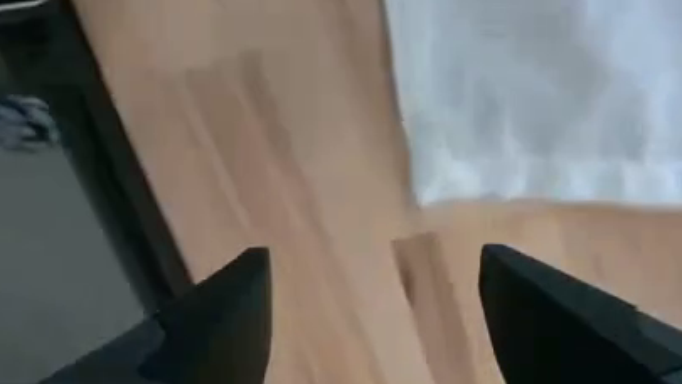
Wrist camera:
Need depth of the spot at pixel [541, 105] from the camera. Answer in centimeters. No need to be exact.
14 centimeters.
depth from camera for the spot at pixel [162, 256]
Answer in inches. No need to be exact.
7 inches.
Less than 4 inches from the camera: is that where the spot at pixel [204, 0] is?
No.
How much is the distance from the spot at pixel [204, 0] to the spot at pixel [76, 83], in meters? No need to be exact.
0.04 meters.
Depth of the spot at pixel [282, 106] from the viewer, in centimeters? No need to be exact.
14 centimeters.
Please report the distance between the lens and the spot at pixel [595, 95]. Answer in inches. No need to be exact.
5 inches.
